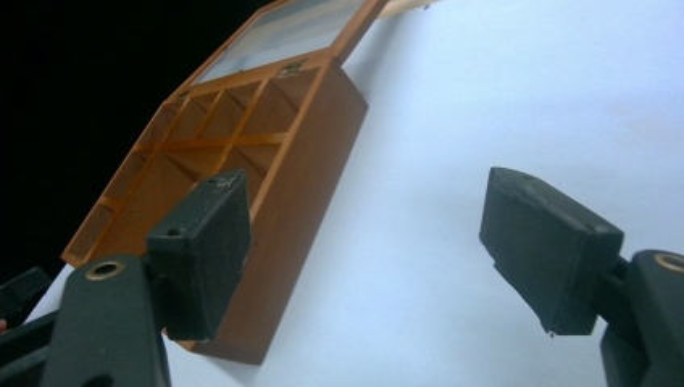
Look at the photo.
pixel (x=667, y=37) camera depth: 6.8 in
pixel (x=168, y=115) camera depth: 15.4 in
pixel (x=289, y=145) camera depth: 8.3 in
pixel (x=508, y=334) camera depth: 5.7 in
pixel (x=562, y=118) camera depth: 7.1 in
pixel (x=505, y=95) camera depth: 8.2 in
